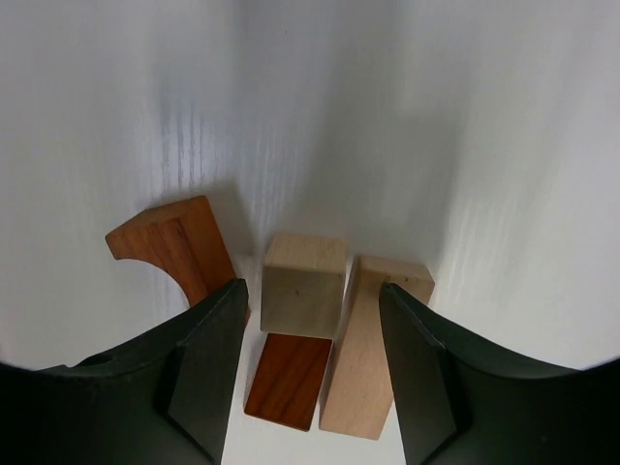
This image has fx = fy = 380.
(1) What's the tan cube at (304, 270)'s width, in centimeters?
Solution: Approx. 2.9 cm
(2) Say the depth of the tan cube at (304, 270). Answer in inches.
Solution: Approx. 5.3 in
